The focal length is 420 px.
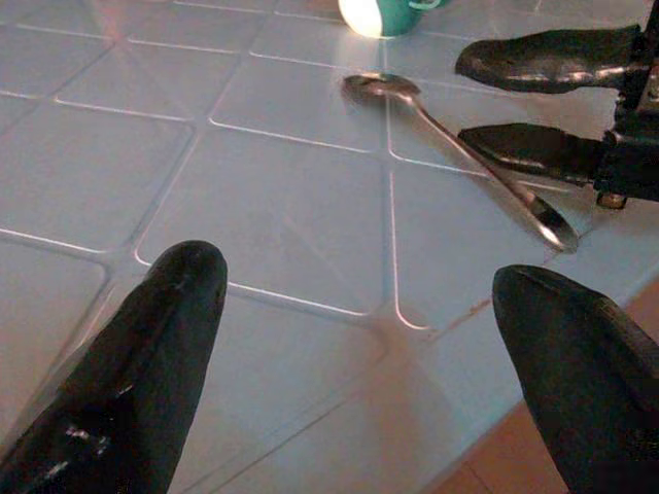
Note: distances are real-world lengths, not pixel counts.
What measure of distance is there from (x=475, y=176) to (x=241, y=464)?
0.557 ft

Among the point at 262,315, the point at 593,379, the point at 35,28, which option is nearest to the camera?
the point at 593,379

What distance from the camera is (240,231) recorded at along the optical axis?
178 millimetres

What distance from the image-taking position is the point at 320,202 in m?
0.194

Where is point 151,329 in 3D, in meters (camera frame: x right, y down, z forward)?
(-0.028, 0.014, 0.066)

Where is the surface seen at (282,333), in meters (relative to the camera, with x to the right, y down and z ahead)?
(-0.017, 0.031, 0.143)

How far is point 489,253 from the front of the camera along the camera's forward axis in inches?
6.89

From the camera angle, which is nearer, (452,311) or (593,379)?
(593,379)

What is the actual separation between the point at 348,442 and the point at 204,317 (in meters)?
0.062

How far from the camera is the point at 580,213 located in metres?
0.195

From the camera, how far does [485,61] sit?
0.179m

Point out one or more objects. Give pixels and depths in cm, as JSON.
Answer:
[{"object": "spoon", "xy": [452, 139], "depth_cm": 23.7}]

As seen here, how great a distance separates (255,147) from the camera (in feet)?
0.738

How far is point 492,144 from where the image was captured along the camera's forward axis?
22.0 cm

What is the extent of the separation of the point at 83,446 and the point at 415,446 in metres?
0.093

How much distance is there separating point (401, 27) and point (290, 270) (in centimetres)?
27.2

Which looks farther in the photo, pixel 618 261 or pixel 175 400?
pixel 618 261

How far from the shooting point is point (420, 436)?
120mm
